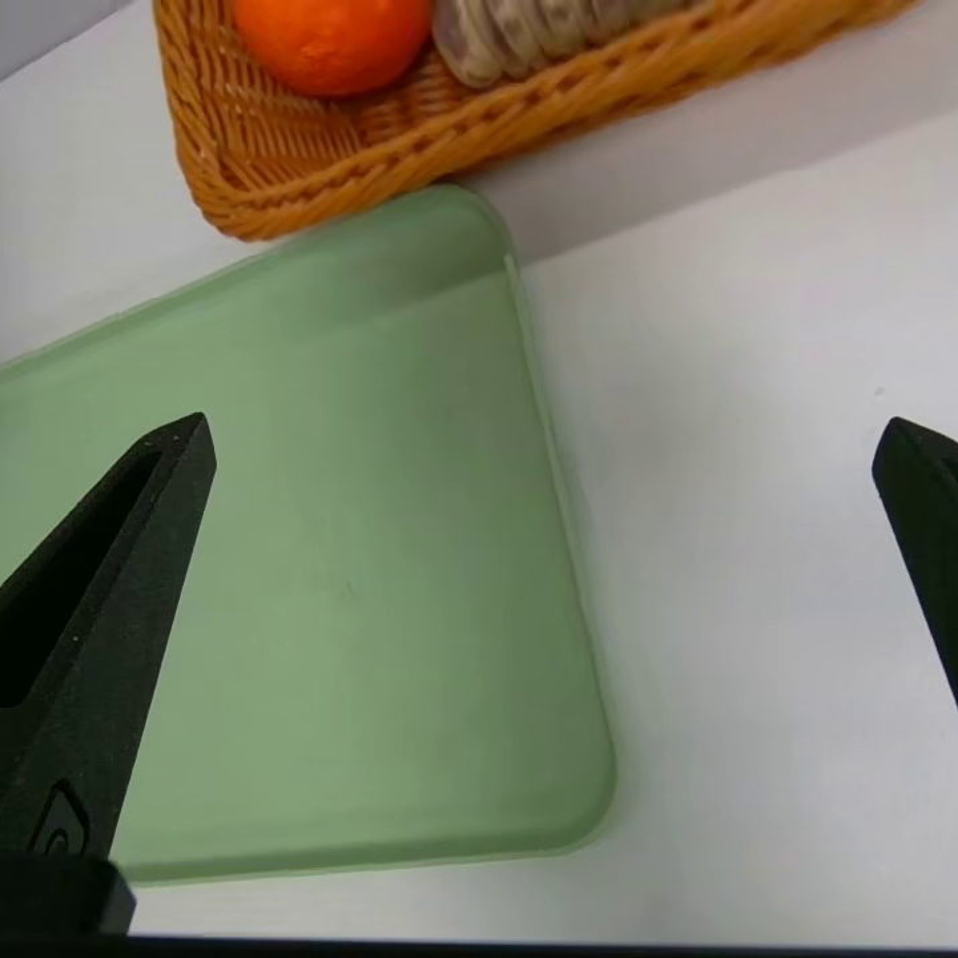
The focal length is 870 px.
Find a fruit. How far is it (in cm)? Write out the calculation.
Location: (337, 48)
Edges: (248, 48), (421, 48)
Size in pixels = 421 - 248 = 173 px
Actual size ~ 6.3 cm
Depth = focal length * actual size / size in pixels = 870 * 6.3 / 173 = 31.7 cm
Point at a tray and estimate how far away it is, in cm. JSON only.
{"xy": [379, 720], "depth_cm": 36.6}
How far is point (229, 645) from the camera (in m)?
0.397
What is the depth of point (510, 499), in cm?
34.7
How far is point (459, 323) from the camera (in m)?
0.360
